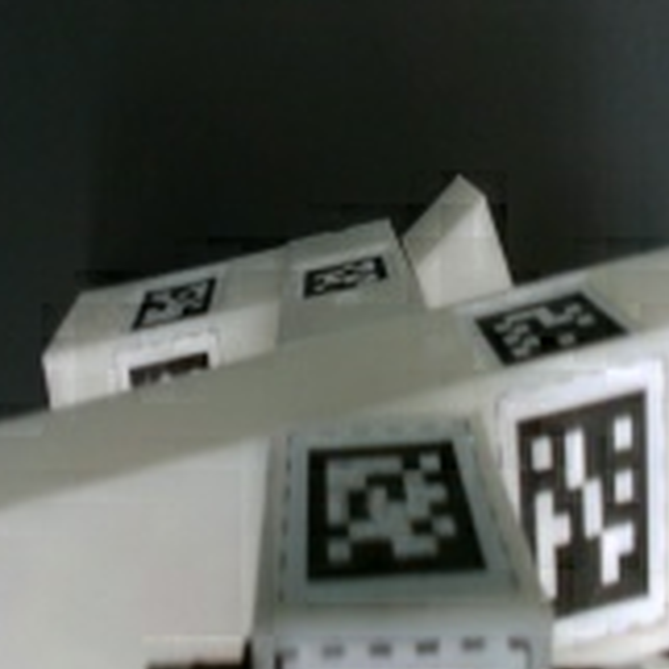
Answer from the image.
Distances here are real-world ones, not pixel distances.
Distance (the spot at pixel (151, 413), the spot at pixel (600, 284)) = 8 centimetres
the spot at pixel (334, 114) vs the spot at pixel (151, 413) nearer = the spot at pixel (151, 413)
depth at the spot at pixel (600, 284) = 12 centimetres
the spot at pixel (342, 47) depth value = 19 centimetres
